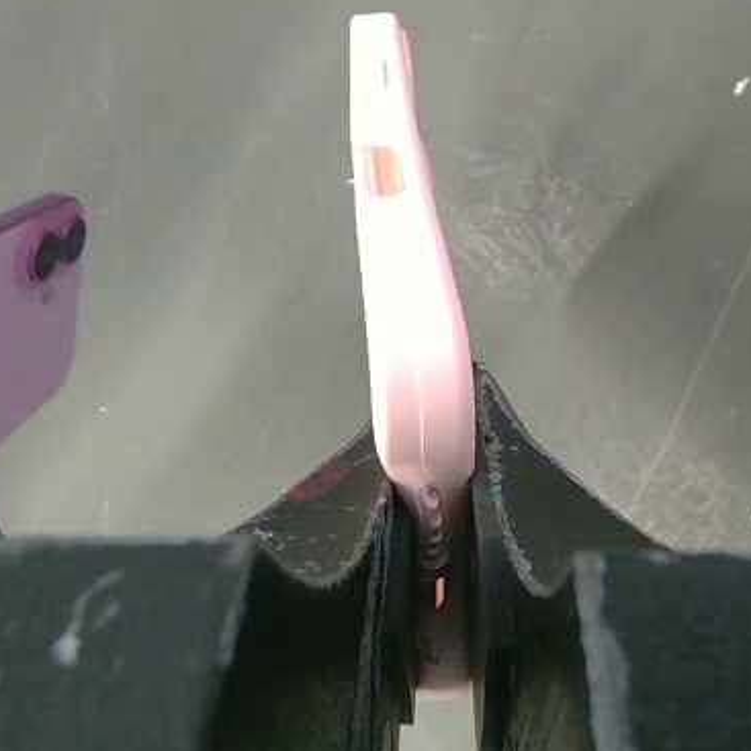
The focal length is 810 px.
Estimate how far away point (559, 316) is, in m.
0.284
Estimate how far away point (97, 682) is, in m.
0.031
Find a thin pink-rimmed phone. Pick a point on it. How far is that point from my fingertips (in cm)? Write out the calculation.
Where the fingertips would meet: at (448, 387), depth ≈ 14.9 cm
Thin pink-rimmed phone: at (420, 365), depth ≈ 9.1 cm
Ahead = object depth − fingertip depth = 9.1 − 14.9 = -5.8 cm
Right of the fingertips ≈ -0.2 cm
Down from the fingertips ≈ -1.0 cm
Straight-line distance = √(ahead² + right² + down²) = √((-5.8)² + (-0.2)² + (-1.0)²) = 5.9 cm
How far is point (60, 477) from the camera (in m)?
0.416
